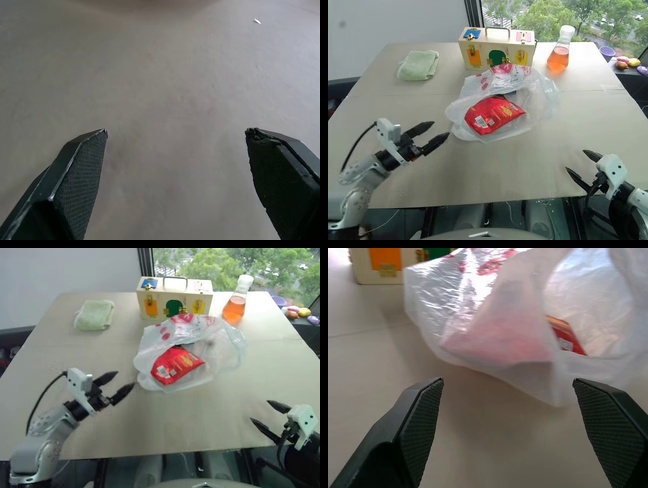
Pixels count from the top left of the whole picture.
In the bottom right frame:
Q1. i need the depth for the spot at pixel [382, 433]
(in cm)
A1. 6 cm

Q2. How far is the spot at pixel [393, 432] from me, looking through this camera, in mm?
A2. 56 mm

